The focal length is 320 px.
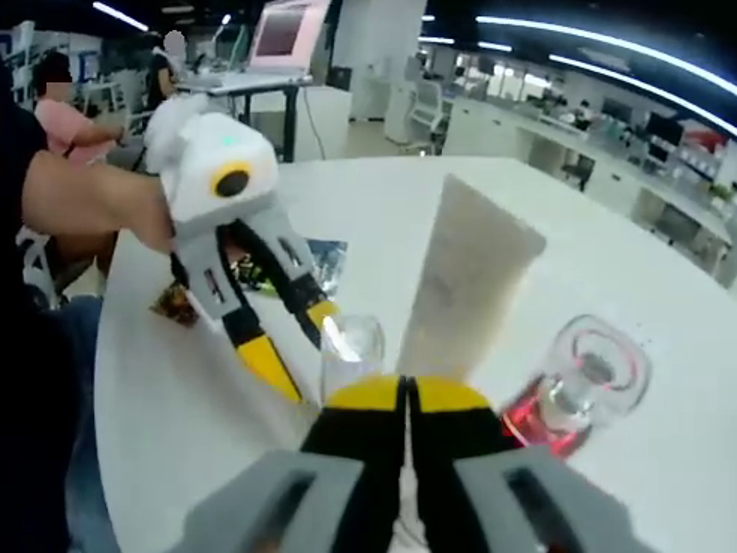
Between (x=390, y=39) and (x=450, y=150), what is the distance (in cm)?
233.3

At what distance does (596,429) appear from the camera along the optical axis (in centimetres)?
7.6

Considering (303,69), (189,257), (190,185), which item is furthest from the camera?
(303,69)

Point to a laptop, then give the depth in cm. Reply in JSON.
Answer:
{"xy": [295, 32], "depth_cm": 61.1}

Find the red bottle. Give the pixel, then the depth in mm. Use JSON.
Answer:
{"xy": [571, 396], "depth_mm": 83}

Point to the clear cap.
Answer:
(351,340)

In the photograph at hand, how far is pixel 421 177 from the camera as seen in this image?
0.696 metres

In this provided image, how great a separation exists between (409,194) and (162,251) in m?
0.485

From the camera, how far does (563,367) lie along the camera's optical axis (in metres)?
0.088

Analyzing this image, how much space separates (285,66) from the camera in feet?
2.157

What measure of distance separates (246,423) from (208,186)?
176mm

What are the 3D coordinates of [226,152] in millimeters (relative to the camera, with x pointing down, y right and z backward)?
(-65, -80, -152)

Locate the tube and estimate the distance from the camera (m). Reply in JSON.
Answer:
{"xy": [468, 272], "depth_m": 0.121}

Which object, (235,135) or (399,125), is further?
(399,125)

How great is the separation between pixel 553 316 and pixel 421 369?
280 mm

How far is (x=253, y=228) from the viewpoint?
21.1cm

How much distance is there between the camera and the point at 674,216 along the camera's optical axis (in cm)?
180.2

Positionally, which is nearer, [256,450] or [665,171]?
[256,450]

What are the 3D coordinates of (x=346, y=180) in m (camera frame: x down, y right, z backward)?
(-0.194, -0.047, -0.622)

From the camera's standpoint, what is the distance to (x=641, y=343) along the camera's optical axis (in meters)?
0.310

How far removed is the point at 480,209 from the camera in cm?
11.4
